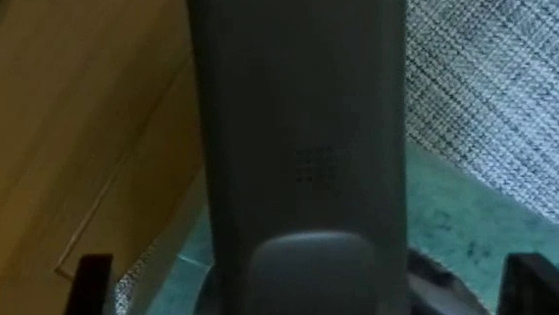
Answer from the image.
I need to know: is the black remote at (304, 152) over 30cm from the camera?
no
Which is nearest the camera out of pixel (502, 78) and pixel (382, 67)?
pixel (382, 67)
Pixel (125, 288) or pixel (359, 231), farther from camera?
pixel (125, 288)
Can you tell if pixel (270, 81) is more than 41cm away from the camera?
no
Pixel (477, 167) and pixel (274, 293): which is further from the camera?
pixel (477, 167)
